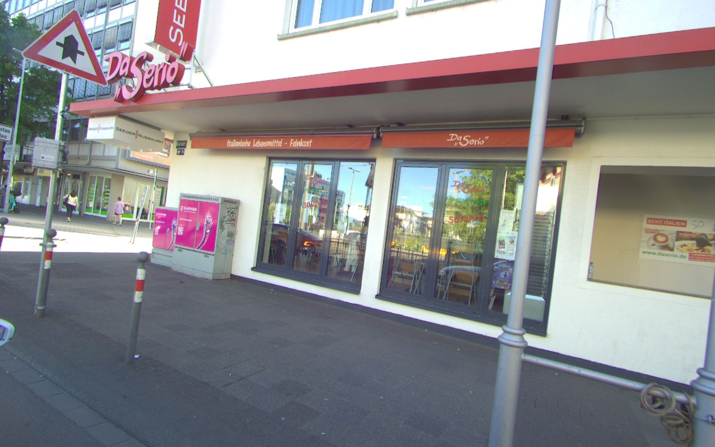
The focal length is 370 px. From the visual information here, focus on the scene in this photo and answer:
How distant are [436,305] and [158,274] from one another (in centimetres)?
590

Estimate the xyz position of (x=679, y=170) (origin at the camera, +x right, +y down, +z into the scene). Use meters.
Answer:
(4.07, -0.77, 4.68)

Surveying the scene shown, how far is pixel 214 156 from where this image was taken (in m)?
8.72

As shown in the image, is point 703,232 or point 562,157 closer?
point 562,157

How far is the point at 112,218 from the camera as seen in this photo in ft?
73.3

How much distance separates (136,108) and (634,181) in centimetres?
973

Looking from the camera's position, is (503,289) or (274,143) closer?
(503,289)

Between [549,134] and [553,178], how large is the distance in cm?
1043

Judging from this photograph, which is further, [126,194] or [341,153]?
[126,194]

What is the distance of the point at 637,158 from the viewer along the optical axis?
15.6 feet

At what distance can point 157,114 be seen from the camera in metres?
7.97

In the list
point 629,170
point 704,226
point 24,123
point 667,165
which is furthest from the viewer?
point 24,123

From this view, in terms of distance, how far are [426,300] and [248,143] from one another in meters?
4.74

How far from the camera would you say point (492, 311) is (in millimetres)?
6078

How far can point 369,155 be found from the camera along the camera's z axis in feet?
21.9

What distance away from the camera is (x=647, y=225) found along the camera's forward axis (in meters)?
6.28

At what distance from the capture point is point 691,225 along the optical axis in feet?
19.7

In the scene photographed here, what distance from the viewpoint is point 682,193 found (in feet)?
20.0

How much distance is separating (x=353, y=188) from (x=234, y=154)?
8307 mm

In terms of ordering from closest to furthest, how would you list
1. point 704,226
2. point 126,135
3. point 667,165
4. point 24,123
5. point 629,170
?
1. point 667,165
2. point 629,170
3. point 704,226
4. point 126,135
5. point 24,123

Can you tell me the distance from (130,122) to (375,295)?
7.16 metres

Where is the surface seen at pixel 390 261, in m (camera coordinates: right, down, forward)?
(0.55, 0.47, 6.42)

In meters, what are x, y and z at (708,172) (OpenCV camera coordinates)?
(4.33, -0.73, 4.55)
